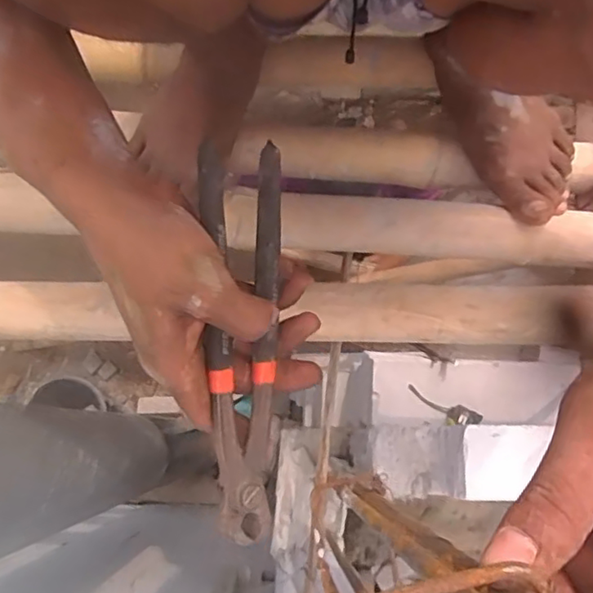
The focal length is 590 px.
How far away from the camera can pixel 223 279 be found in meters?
0.278

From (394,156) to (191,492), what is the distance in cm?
193.1

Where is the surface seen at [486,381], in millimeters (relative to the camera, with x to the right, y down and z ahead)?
(505, 225, 1582)

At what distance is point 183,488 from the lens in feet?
7.319

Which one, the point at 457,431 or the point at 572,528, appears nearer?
the point at 572,528

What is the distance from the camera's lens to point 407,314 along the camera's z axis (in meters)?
0.553

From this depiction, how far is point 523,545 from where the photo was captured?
182mm

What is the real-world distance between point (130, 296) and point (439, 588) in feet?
0.599

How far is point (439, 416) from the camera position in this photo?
157.9 centimetres

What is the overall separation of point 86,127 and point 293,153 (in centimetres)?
31.1

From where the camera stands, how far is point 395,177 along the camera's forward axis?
2.021ft

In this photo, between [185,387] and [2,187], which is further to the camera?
[2,187]

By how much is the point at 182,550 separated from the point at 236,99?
6.247 ft

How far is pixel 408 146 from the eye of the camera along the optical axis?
1.966ft

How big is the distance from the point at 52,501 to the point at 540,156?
660 mm

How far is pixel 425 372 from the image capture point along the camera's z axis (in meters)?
1.597

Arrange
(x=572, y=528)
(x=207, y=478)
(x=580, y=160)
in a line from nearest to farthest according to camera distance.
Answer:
(x=572, y=528) < (x=580, y=160) < (x=207, y=478)

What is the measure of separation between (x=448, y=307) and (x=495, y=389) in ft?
3.670

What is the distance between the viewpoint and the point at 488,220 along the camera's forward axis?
56.6 cm

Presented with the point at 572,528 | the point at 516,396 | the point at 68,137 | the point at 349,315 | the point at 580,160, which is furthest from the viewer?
the point at 516,396

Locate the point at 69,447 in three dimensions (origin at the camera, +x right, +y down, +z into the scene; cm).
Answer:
(-30.6, 20.3, 80.2)

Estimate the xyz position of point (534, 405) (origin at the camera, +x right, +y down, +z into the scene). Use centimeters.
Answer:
(63.5, 29.1, 158.5)

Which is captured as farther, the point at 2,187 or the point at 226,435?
the point at 2,187
